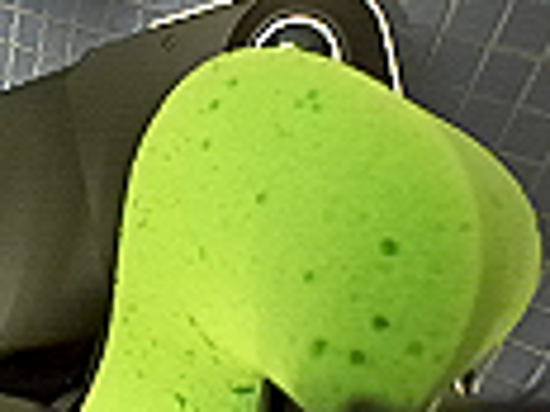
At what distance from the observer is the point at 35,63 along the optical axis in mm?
616

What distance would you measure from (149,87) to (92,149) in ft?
0.218

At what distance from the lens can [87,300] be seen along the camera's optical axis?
34.3 cm

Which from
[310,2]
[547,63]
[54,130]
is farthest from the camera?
[547,63]

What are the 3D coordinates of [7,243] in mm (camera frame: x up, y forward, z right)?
(-36, 368, -255)

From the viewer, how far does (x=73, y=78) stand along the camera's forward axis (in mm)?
304

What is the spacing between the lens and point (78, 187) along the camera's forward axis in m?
0.347

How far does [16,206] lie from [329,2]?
0.324 m

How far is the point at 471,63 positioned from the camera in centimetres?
48.6

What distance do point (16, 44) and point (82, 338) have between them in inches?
20.42

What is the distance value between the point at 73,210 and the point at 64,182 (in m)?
0.028

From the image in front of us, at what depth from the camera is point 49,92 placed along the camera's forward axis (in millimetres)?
363

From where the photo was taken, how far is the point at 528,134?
48.9 centimetres

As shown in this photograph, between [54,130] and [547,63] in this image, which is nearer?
[54,130]

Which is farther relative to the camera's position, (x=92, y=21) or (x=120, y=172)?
(x=92, y=21)

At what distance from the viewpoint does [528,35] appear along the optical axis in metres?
0.470

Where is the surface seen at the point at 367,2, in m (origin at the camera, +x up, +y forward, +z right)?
(0.118, 0.246, 0.053)
